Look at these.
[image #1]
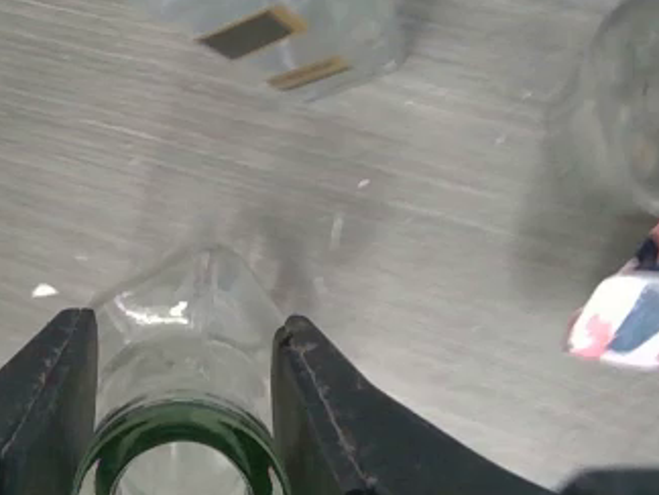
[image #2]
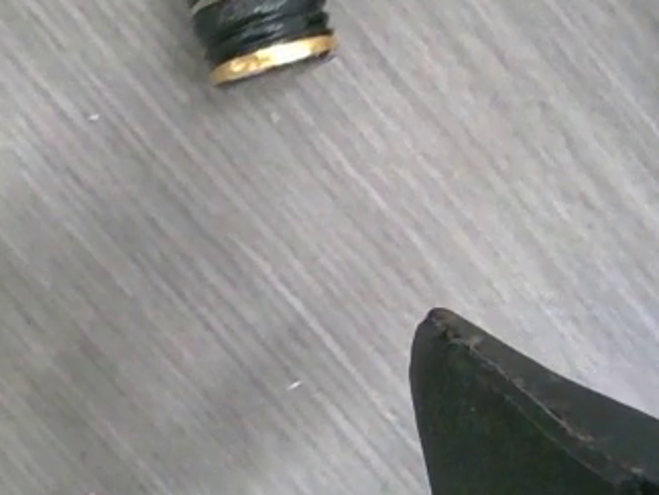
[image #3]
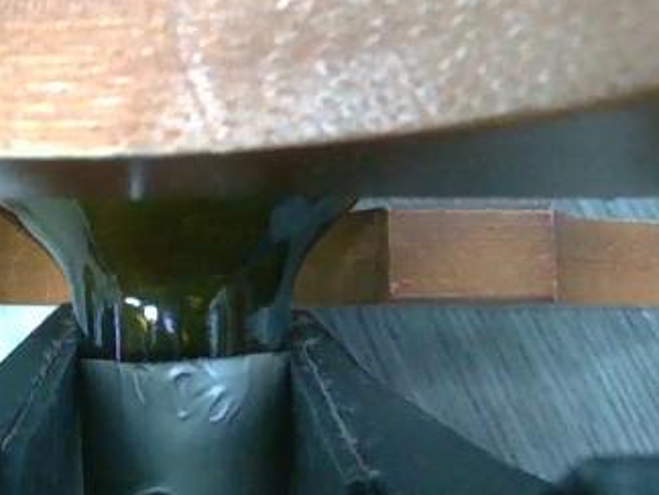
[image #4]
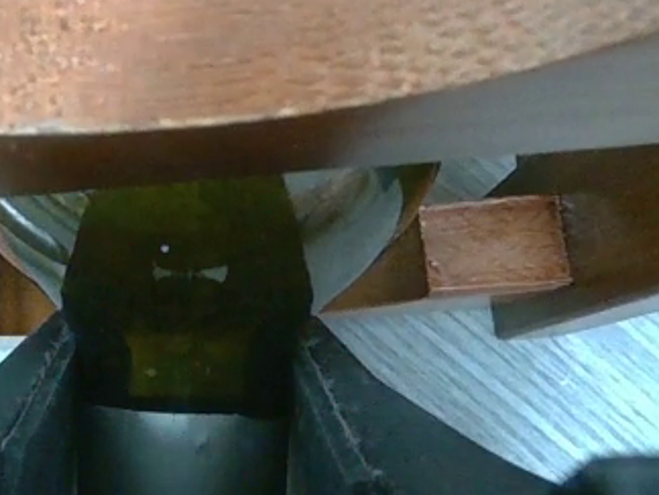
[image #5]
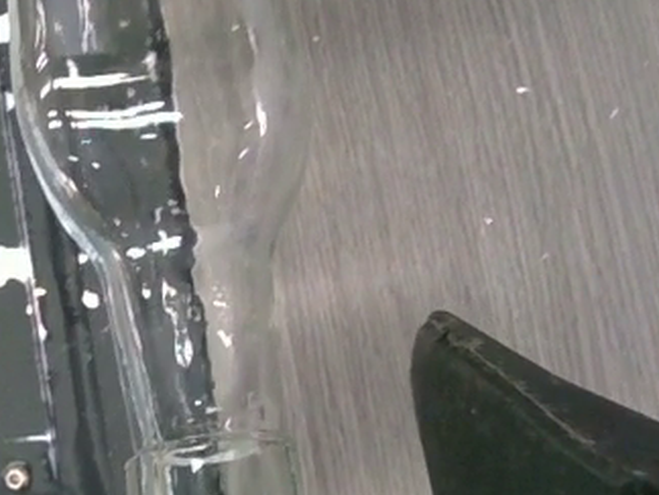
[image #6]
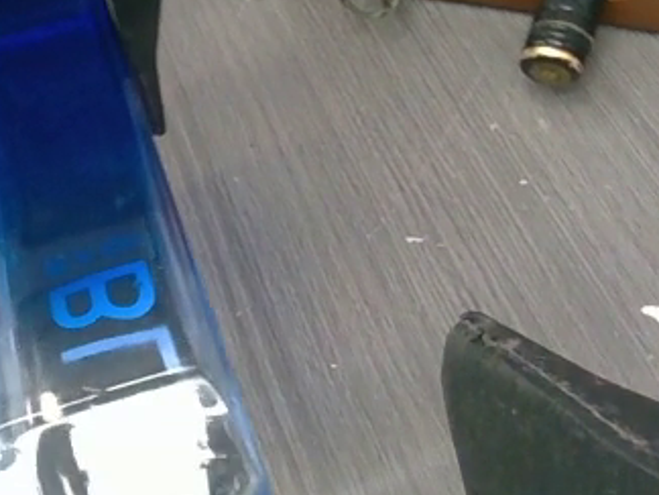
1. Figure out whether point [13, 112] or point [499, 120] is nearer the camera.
Point [13, 112].
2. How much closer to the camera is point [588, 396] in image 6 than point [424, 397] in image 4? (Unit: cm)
7.3 cm.
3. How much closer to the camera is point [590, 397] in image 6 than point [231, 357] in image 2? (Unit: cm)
10.2 cm.
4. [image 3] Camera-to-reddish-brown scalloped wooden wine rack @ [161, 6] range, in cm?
6.2 cm.
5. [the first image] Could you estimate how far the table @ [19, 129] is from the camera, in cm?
43.8 cm.
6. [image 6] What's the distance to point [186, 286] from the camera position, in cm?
22.1 cm.
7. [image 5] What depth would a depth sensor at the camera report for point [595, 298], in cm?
32.9 cm.
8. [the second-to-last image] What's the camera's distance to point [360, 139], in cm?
33.3 cm.
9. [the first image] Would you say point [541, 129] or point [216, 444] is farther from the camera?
Point [541, 129].
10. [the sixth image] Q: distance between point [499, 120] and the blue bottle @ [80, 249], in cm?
27.1 cm.
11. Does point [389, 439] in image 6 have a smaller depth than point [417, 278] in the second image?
No.
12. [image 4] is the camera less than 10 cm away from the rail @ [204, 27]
Yes.
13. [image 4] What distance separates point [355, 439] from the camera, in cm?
9.2 cm.
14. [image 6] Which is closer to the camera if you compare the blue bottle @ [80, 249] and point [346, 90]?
The blue bottle @ [80, 249].
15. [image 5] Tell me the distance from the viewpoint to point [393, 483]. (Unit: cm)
32.6 cm.
